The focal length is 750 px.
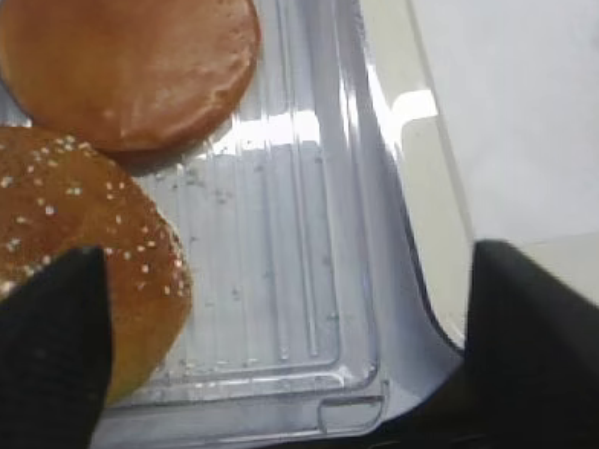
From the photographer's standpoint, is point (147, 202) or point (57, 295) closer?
point (57, 295)

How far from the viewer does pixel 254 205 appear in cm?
28.0

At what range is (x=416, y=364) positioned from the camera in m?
0.276

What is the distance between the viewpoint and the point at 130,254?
0.222 meters

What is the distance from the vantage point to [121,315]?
0.211 m

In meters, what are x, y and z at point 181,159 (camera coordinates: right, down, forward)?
(-0.045, -0.024, 0.280)

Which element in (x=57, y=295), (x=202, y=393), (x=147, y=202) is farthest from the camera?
(x=202, y=393)

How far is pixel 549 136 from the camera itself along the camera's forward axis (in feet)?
0.947

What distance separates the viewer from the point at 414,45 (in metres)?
0.290

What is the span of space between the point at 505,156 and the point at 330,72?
7.4cm

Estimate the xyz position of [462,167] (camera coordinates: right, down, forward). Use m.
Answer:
(0.062, -0.022, 0.286)

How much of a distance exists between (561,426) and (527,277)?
22 mm

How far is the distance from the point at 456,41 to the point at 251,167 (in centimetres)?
9.5

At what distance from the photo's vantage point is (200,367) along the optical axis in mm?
272

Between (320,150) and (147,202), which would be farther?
(320,150)

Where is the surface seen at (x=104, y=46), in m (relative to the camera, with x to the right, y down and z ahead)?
(-0.070, -0.064, 0.263)

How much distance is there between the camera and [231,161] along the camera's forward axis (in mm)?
282

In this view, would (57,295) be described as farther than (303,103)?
No

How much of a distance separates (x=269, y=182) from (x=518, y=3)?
123 mm

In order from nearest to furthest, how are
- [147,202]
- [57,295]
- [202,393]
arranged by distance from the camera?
[57,295]
[147,202]
[202,393]

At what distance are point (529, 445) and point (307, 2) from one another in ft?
0.737

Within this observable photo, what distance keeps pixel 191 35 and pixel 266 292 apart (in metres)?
0.097

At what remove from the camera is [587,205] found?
0.285 meters
